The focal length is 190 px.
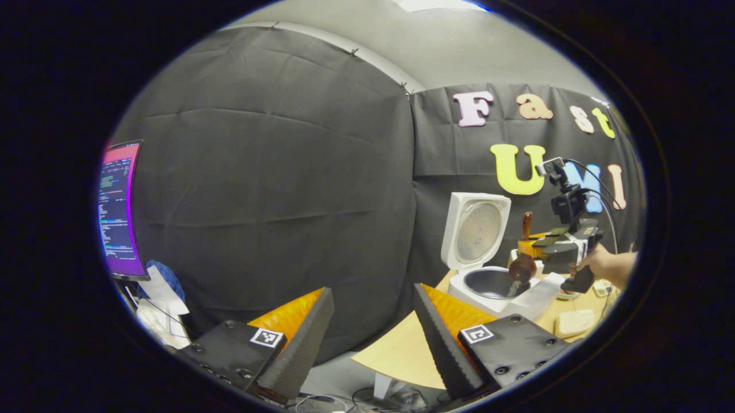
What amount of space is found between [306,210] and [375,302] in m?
0.773

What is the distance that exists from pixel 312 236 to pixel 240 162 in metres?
0.434

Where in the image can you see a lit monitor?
[118,209]

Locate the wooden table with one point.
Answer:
(402, 350)

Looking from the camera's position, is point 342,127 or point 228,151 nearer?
point 228,151

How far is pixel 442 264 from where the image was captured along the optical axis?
43.06 inches

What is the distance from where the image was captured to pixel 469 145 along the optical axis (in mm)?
1006

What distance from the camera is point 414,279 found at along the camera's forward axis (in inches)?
47.67

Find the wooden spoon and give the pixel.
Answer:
(521, 267)

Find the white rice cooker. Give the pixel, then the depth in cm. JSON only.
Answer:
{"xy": [493, 284], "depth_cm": 49.6}

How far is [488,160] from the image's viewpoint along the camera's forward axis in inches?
36.36

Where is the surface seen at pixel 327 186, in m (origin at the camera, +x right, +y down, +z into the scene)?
(-0.178, -0.109, 0.764)

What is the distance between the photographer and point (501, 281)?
0.477 m

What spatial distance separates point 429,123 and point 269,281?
1.490 metres

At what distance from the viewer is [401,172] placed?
115.1 cm

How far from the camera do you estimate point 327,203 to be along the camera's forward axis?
30.27 inches

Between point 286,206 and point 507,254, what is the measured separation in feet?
3.946

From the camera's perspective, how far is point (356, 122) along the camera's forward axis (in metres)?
0.868

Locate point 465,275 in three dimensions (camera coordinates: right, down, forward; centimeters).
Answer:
(30.9, 23.9, 49.2)

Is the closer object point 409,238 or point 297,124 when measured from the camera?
point 297,124

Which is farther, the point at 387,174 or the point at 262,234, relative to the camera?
the point at 387,174
